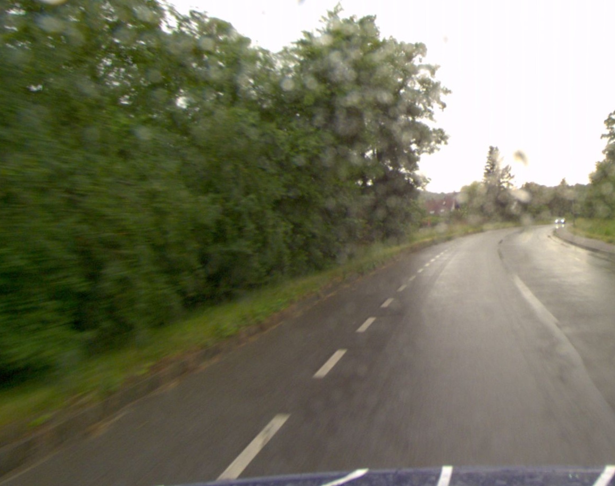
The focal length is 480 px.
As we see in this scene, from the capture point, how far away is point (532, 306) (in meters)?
8.14

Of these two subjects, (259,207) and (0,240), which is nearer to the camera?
(0,240)

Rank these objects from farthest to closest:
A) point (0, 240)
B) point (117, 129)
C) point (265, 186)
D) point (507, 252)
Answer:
point (507, 252), point (117, 129), point (265, 186), point (0, 240)

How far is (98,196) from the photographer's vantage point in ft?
23.0

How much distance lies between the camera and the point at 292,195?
12437 mm

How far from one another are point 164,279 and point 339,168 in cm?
835

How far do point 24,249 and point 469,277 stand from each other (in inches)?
418

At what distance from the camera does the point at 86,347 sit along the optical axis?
6124 mm

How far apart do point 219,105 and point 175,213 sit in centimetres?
485

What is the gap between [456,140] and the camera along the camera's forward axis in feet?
92.5

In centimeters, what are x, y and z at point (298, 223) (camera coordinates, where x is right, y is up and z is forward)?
(-6, 48, 1219)

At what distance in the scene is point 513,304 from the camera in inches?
340

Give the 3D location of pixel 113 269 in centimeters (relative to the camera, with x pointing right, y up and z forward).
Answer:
(-179, -25, 560)

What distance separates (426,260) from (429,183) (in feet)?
25.3

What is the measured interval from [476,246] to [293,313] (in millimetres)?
20907

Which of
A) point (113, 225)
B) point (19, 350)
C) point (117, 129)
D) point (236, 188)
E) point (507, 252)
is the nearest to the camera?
point (19, 350)

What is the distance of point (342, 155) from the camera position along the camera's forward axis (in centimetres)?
1279

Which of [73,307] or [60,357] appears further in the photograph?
[73,307]

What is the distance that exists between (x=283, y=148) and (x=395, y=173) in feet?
50.6

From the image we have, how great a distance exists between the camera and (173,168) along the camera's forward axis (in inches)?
344

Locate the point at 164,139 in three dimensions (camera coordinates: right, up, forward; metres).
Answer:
(-2.90, 2.31, 11.97)

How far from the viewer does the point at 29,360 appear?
185 inches

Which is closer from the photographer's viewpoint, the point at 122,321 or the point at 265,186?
the point at 122,321
